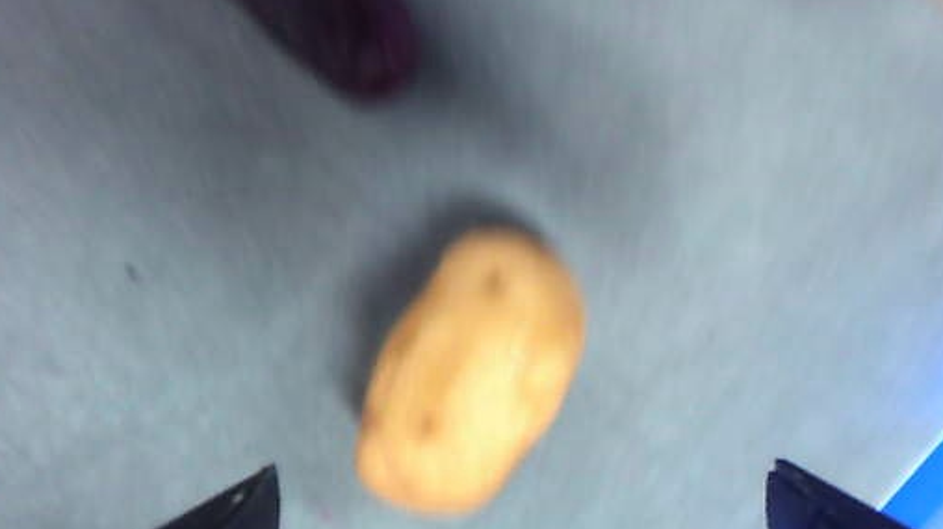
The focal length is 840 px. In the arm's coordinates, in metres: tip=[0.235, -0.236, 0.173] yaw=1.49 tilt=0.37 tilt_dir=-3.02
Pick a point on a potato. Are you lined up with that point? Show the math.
Potato: at (470, 370)
Spot straight below the gripper: (557, 412)
Gap right in the picture ≈ -0.025 m
Gap up in the picture ≈ 0.014 m
Picture right, in the arm's axes = (cos(yaw), sin(yaw)) = (cos(1.49), sin(1.49)) = (0.081, 0.997)
Picture up, in the arm's axes = (-sin(yaw), cos(yaw)) = (-0.997, 0.081)
Move = gap right × picture right + gap up × picture up = -0.025 × (0.081, 0.997) + 0.014 × (-0.997, 0.081) = (-0.016, -0.024) m
New position = tip + move = (0.235, -0.236) + (-0.016, -0.024) = (0.219, -0.260) m
Length of the move = √((-0.016)² + (-0.024)²) = 0.029 m
Lined up (within 0.02 m)? 0.029 ≥ 0.02, so no
